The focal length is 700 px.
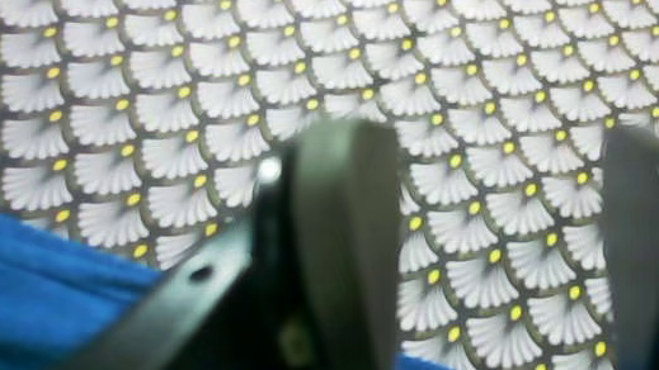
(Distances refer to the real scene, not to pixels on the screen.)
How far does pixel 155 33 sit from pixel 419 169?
0.150 m

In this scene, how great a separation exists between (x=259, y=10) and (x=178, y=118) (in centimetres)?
7.6

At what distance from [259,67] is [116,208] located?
0.094 metres

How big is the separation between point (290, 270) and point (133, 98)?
28.1cm

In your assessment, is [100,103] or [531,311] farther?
[100,103]

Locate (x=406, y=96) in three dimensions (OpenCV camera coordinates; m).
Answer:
(0.039, -0.043, 0.342)

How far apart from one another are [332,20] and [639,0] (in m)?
0.172

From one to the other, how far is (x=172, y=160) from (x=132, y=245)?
0.140 feet

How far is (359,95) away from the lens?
0.344 metres

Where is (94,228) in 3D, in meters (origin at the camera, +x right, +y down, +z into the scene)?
(-0.092, 0.019, 0.317)

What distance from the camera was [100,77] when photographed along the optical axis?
1.183 ft

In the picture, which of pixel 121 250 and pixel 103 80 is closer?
pixel 121 250

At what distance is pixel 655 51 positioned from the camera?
35.0cm

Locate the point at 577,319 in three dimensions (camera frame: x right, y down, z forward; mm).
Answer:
(102, 56, 271)

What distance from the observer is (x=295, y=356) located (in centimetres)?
9.3

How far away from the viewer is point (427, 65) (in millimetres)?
353

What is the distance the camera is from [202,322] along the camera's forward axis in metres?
0.079

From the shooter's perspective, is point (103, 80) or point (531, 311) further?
point (103, 80)

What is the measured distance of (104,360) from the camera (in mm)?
75

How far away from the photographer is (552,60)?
0.350 metres

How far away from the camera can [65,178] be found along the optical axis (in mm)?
331
